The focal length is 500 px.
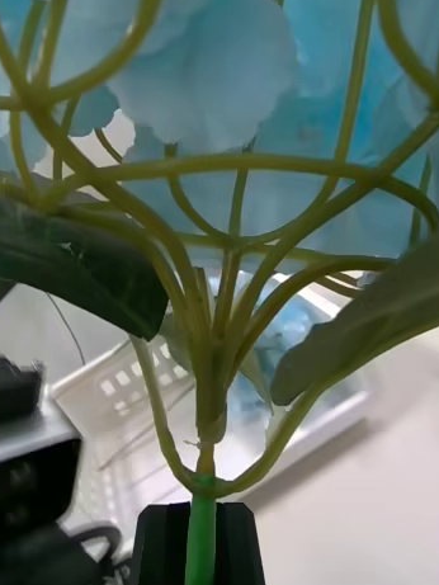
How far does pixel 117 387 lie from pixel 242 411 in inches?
7.75

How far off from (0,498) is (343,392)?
0.477 meters

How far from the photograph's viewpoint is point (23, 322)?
2.146 metres

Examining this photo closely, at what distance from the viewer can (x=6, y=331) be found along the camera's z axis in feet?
6.993

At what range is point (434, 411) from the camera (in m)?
0.526

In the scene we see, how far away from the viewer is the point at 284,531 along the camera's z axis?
0.485 metres

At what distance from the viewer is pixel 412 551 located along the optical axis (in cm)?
42.1

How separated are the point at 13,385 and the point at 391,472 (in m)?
0.429

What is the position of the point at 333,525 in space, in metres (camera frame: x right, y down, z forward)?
(0.103, 0.213, 0.469)

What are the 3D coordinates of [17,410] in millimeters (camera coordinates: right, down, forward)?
(-64, 37, 155)

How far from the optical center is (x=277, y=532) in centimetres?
48.9

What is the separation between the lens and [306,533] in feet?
1.558

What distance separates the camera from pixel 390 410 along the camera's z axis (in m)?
0.553

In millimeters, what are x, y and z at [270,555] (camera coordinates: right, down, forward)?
(47, 242, 471)

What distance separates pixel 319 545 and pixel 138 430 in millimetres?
316

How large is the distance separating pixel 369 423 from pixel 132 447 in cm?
31.3

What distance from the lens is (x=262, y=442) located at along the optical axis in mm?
584

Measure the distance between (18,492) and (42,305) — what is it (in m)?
2.122
